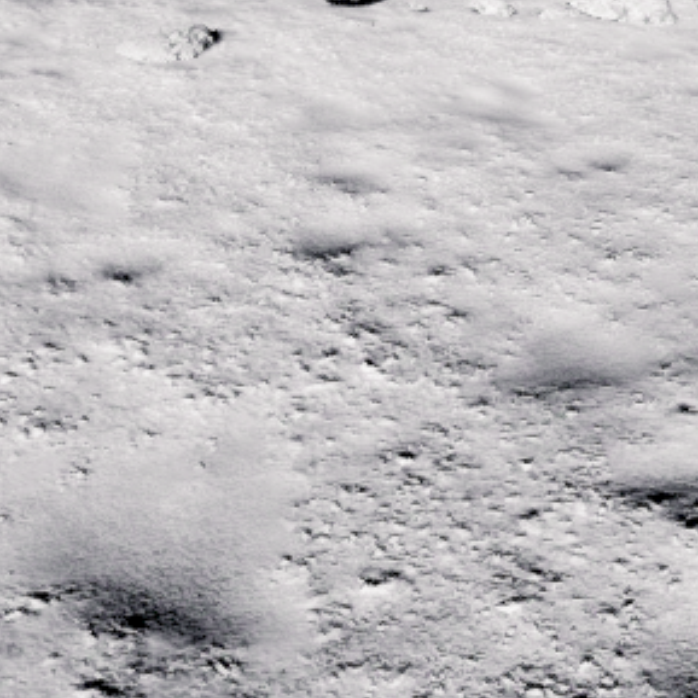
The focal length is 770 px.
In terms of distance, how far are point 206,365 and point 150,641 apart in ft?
6.42

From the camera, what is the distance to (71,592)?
136 inches

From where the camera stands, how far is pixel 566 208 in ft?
20.2

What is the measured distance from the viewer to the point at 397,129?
7.56m

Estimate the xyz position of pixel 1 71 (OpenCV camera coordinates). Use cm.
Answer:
(-347, -283, 886)

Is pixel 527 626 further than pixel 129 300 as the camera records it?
No

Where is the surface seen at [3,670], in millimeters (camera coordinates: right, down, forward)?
(-1266, 1219, 3145)

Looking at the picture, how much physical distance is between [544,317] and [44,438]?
3015 mm

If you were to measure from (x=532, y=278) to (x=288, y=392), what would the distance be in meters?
1.97

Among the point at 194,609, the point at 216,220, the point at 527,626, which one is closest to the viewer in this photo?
the point at 527,626

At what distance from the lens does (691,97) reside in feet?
25.3

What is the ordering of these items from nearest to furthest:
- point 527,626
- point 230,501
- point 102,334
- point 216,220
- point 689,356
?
point 527,626, point 230,501, point 689,356, point 102,334, point 216,220

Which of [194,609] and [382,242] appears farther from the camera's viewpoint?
[382,242]

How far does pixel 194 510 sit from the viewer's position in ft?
12.6

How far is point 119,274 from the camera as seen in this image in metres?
5.66

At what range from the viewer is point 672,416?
12.9 ft

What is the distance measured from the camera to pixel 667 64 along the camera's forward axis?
8.43m

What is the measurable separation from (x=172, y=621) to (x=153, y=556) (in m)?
0.42

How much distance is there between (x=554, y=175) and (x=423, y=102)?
6.54ft

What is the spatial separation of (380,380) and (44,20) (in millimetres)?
8216

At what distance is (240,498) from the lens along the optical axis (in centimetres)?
388

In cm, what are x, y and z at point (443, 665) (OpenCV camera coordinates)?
(37, 121, 287)

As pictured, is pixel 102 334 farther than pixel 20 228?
No
